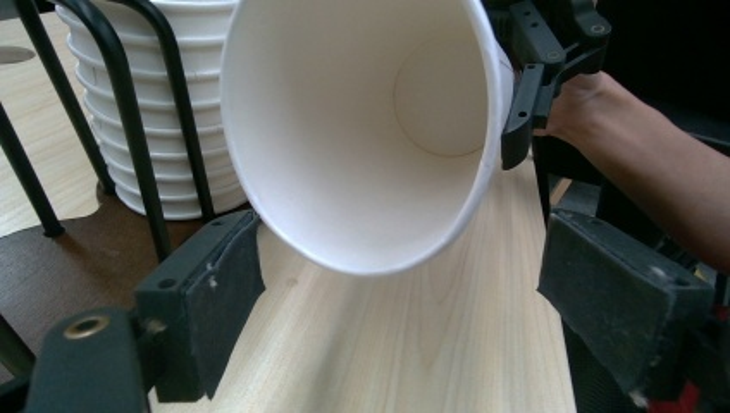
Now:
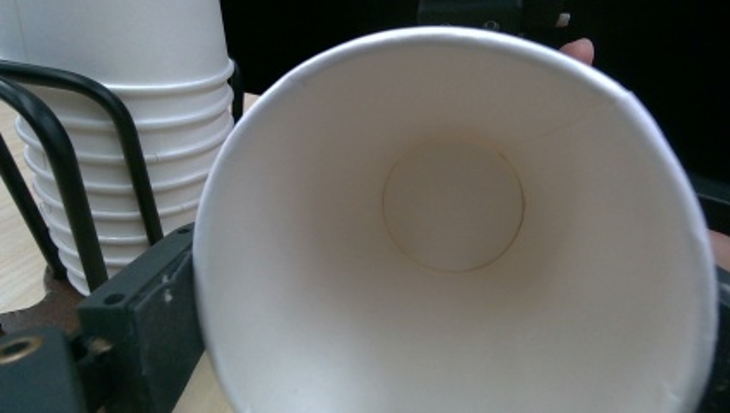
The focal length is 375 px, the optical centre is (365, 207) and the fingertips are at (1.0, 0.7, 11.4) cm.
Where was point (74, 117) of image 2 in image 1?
[124, 32]
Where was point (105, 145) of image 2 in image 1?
[151, 61]
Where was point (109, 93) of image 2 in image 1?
[152, 6]
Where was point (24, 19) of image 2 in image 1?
out of view
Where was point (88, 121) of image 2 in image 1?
[136, 36]
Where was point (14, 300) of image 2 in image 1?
[72, 211]
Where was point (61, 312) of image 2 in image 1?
[113, 221]
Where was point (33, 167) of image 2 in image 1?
[85, 84]
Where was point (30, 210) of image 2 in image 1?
[82, 127]
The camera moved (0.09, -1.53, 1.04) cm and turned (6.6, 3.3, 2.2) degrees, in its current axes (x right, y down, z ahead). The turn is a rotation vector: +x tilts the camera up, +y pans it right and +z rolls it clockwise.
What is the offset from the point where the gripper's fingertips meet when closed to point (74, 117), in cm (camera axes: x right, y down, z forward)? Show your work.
Match in image 1: (124, 32)
Lens distortion: small
Corrected for the turn = (124, 32) rotated by (-6.6, -3.3, -2.2) degrees = (98, 86)
Shift in y = 86 − 117 = -31 px
Pixels from centre = 86 − 207 = -121 px
Depth = (focal length × move down − pixels from centre × move ahead) ÷ shift = (375 × (-1.53) − (-121) × 1.04) ÷ (-31) = (-573.75 − (-125.84)) ÷ (-31) = -447.91 ÷ (-31) = 14.4 cm
Right of the camera = (x − centre x) × depth ÷ focal length = (74 − 365) × 14.4 ÷ 375 = -11.2 cm
Down from the camera = (y − centre y) × depth ÷ focal length = (117 − 207) × 14.4 ÷ 375 = -3.5 cm
Offset = (right, down, depth) − fingertips = (-11.2, -3.5, 14.4) − (1.0, 0.7, 11.4) = (-12.2, -4.2, 3.0) cm
Between the fingers? no
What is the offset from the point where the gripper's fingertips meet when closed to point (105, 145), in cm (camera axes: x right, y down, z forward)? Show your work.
Match in image 1: (151, 61)
Lens distortion: small
Corrected for the turn = (151, 61) rotated by (-6.6, -3.3, -2.2) degrees = (125, 113)
Shift in y = 113 − 145 = -32 px
Pixels from centre = 113 − 207 = -94 px
Depth = (focal length × move down − pixels from centre × move ahead) ÷ shift = (375 × (-1.53) − (-94) × 1.04) ÷ (-32) = (-573.75 − (-97.76)) ÷ (-32) = -475.99 ÷ (-32) = 14.9 cm
Right of the camera = (x − centre x) × depth ÷ focal length = (105 − 365) × 14.9 ÷ 375 = -10.3 cm
Down from the camera = (y − centre y) × depth ÷ focal length = (145 − 207) × 14.9 ÷ 375 = -2.5 cm
Offset = (right, down, depth) − fingertips = (-10.3, -2.5, 14.9) − (1.0, 0.7, 11.4) = (-11.3, -3.2, 3.5) cm
Between the fingers? no
